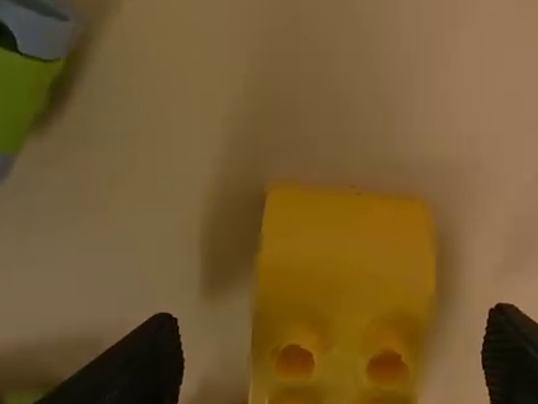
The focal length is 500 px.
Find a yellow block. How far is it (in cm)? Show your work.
Position in the image: (348, 260)
Opposite edges: (253, 318), (432, 327)
Size in the image = sqrt((432 - 253)^2 + (327 - 318)^2) = 179 px
Real size: about 3.2 cm
Distance from the camera = focal length * real size / size in the image = 500 * 3.2 / 179 = 8.9 cm
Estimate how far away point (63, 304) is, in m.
0.11
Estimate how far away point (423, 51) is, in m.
0.10
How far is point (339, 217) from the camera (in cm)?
9.2
